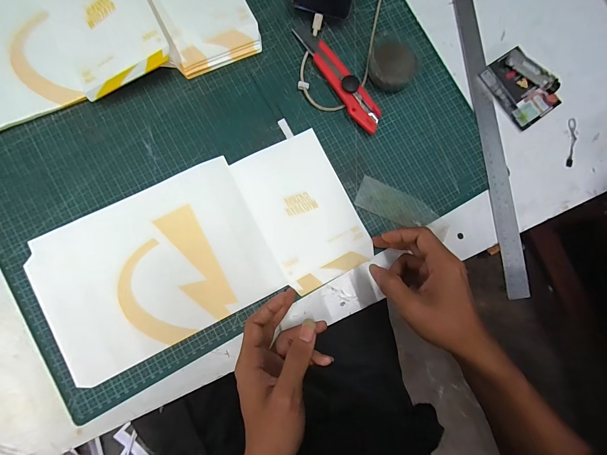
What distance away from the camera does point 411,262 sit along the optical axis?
1.095ft

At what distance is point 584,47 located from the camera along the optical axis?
0.427 m

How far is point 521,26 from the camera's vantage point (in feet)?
1.417

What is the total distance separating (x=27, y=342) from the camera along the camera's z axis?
316 millimetres

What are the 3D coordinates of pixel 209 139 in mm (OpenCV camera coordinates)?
(-115, -108, 359)

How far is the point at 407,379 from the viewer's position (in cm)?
106.4

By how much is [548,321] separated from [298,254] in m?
1.124

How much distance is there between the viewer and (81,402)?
1.030 ft

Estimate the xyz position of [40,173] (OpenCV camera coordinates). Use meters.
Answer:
(-0.303, -0.062, 0.337)

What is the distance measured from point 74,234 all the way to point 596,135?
69.1 cm

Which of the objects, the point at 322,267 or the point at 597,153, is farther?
the point at 597,153

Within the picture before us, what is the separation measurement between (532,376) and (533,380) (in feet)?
0.053

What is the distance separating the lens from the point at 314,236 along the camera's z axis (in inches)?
13.97

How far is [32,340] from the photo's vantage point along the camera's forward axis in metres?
0.318

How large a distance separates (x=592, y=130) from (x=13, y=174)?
75.2 centimetres

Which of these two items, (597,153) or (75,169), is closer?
(75,169)

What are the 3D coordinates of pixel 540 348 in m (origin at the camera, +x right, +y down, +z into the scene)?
(0.841, 0.431, 1.041)

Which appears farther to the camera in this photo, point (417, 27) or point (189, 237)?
point (417, 27)

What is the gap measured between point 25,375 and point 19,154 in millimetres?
246

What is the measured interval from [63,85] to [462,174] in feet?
1.647

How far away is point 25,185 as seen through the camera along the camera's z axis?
1.095 feet
